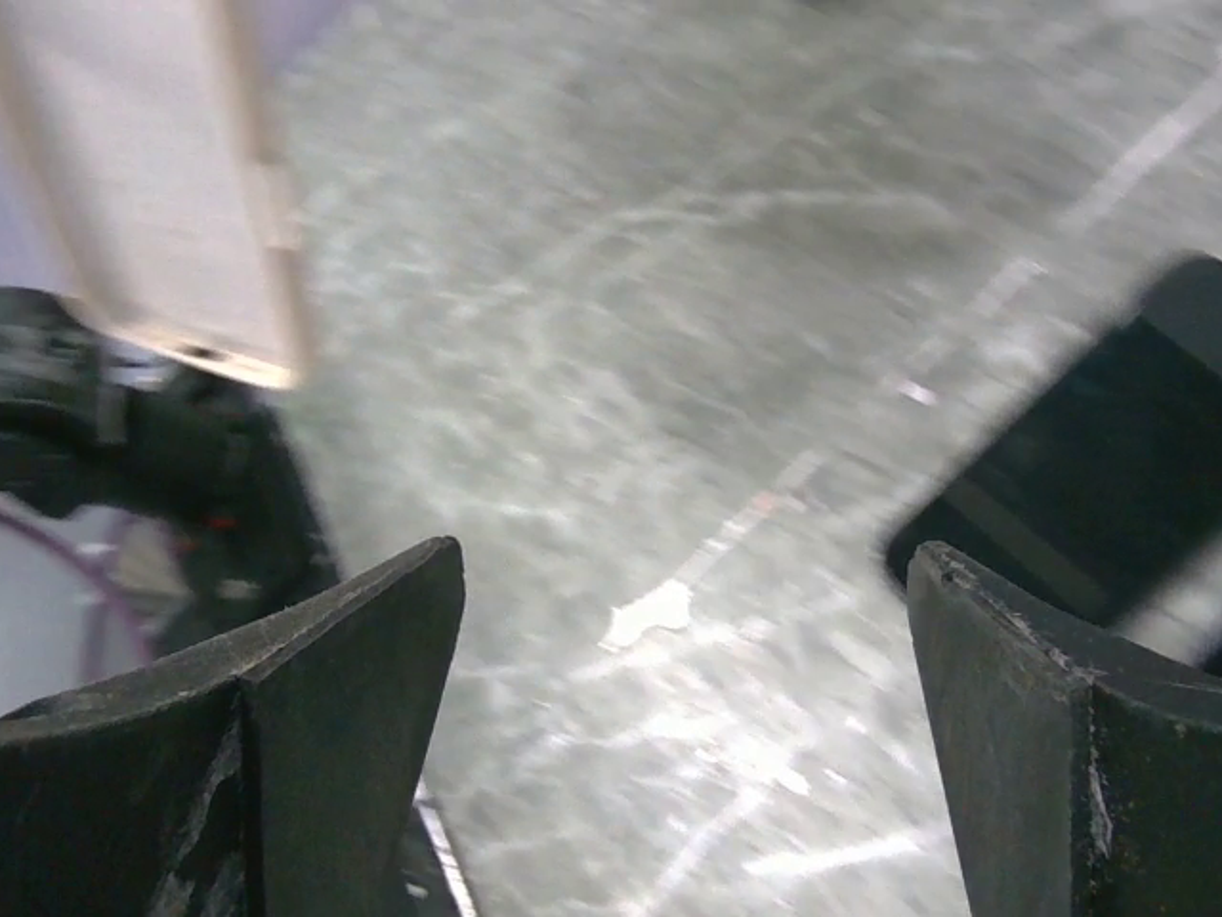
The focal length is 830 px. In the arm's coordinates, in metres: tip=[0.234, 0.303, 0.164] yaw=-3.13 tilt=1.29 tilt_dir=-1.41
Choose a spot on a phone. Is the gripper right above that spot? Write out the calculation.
Phone: at (1217, 383)
Going straight down, the gripper lands at: (906, 664)
Gap right in the image ≈ 0.105 m
Gap up in the image ≈ 0.077 m
Image right, in the arm's axes = (cos(yaw), sin(yaw)) = (cos(-3.13), sin(-3.13)) = (-1.000, -0.012)
Image up, in the arm's axes = (-sin(yaw), cos(yaw)) = (0.012, -1.000)
Move = gap right × image right + gap up × image up = 0.105 × (-1.000, -0.012) + 0.077 × (0.012, -1.000) = (-0.104, -0.078) m
Target = tip + move = (0.234, 0.303) + (-0.104, -0.078) = (0.130, 0.225) m
Length of the move = √((-0.104)² + (-0.078)²) = 0.130 m
Lined up (within 0.02 m)? 0.130 ≥ 0.02, so no
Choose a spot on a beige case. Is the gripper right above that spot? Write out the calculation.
Beige case: at (121, 81)
Going straight down, the gripper lands at: (906, 664)
Gap right in the image ≈ -0.098 m
Gap up in the image ≈ 0.096 m
Image right, in the arm's axes = (cos(yaw), sin(yaw)) = (cos(-3.13), sin(-3.13)) = (-1.000, -0.012)
Image up, in the arm's axes = (-sin(yaw), cos(yaw)) = (0.012, -1.000)
Move = gap right × image right + gap up × image up = -0.098 × (-1.000, -0.012) + 0.096 × (0.012, -1.000) = (0.099, -0.095) m
Target = tip + move = (0.234, 0.303) + (0.099, -0.095) = (0.333, 0.208) m
Length of the move = √(0.099² + (-0.095)²) = 0.137 m
Lined up (within 0.02 m)? 0.137 ≥ 0.02, so no
